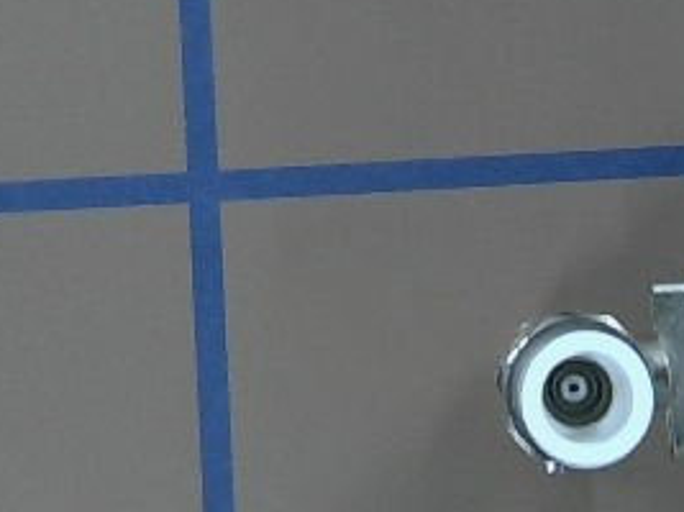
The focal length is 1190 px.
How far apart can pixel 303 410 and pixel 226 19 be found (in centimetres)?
13.0

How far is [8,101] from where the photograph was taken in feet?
1.33

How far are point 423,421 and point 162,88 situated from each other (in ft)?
0.45

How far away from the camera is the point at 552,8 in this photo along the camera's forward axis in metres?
0.39

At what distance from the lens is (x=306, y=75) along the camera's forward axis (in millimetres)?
394

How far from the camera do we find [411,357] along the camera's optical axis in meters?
0.39

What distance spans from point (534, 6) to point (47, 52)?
159 mm

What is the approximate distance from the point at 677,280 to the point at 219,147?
0.16 meters

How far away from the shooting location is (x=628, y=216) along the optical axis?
0.38 meters

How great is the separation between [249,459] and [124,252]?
0.08 meters

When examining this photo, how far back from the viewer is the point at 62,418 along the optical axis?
401 mm

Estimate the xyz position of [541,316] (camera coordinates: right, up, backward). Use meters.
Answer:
(0.065, -0.020, -0.384)

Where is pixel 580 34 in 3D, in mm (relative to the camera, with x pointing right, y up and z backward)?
(78, 73, -384)

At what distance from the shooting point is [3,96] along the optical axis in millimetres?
404

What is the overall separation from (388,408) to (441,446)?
2.2 cm

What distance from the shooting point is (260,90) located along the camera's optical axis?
0.40 metres

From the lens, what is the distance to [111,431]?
1.311 ft

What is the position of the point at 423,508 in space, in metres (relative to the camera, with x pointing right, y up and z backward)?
(0.027, -0.082, -0.388)
